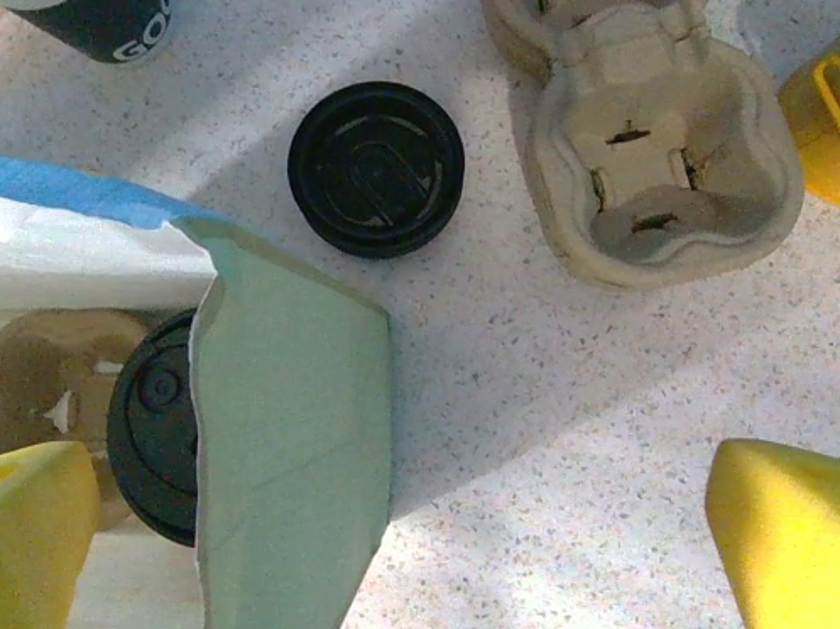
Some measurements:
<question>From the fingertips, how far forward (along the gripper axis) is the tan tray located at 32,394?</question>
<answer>7.7 in ahead.</answer>
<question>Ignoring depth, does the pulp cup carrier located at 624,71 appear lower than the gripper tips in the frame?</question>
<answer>No.</answer>
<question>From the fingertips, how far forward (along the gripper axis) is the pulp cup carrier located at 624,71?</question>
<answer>9.0 in ahead.</answer>
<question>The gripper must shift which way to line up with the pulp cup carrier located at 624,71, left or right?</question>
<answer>Right, judging by the image.</answer>
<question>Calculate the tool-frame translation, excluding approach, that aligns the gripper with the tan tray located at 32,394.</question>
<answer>Go 7.3 in to the left and 6.0 in down.</answer>
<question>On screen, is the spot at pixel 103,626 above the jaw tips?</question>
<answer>No.</answer>
